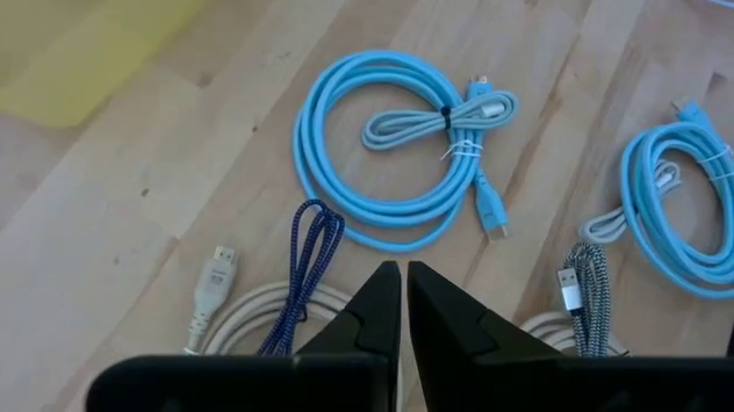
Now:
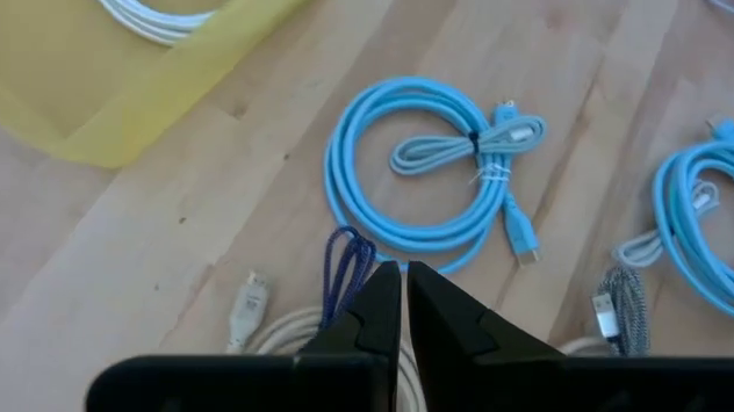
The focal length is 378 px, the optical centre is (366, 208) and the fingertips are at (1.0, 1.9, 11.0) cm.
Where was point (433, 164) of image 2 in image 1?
[404, 139]
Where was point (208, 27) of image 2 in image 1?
out of view
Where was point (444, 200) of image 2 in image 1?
[415, 175]
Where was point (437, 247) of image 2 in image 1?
[408, 222]
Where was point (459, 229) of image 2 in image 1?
[430, 204]
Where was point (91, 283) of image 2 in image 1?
[47, 256]
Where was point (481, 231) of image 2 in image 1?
[452, 206]
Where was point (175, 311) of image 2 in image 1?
[138, 285]
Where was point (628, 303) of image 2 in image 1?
[592, 279]
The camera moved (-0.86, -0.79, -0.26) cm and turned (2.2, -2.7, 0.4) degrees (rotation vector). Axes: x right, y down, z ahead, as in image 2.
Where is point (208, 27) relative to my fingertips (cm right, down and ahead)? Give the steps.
Same point in image 1: out of view, so can't triangulate
Estimated depth: about 27.4 cm
Right of the camera: about -11.6 cm
Down from the camera: about -13.3 cm
From the fingertips = (right, down, depth) - fingertips = (-11.6, -13.3, 27.4) - (1.0, 1.9, 11.0) = (-12.6, -15.2, 16.4) cm
If I closed now, would that point be between the fingertips? no
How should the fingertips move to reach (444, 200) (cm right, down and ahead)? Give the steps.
Same point in image 1: (415, 175)
Lens distortion: small
With the camera's turn undone = (415, 175) rotated by (-2.2, 2.7, -0.4) degrees = (433, 189)
Shift in x = 433 - 444 = -11 px
Pixels from centre = 433 - 366 = 67 px
Depth = (focal length * move right - pixels from centre * move ahead) / shift = (378 * (-0.86) - 67 * (-0.26)) / (-11) = (-325.08 - (-17.42)) / (-11) = -307.66 / (-11) = 28.0 cm
Right of the camera = (x - centre x) * depth / focal length = (444 - 366) * 28.0 / 378 = 5.8 cm
Down from the camera = (y - centre y) * depth / focal length = (200 - 208) * 28.0 / 378 = -0.6 cm
From the fingertips = (right, down, depth) - fingertips = (5.8, -0.6, 28.0) - (1.0, 1.9, 11.0) = (4.8, -2.5, 17.0) cm
If I closed now, would that point be between the fingertips? no
